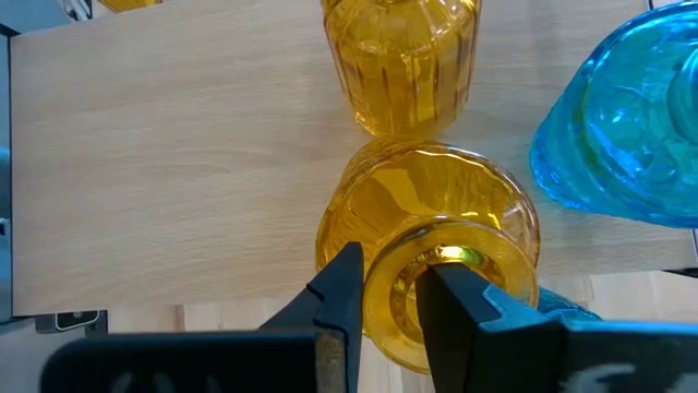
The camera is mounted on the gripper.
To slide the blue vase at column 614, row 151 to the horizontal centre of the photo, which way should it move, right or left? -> Left.
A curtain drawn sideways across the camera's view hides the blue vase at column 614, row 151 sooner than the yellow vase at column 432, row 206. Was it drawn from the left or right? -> Right.
